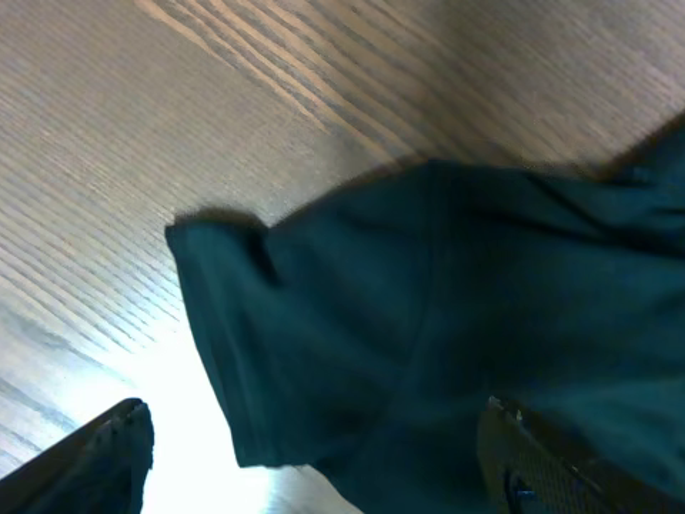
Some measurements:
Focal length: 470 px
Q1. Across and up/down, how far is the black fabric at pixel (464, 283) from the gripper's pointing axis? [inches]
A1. right 3.5 in, down 2.5 in

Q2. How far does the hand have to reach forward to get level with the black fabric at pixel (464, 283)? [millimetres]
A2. 172 mm

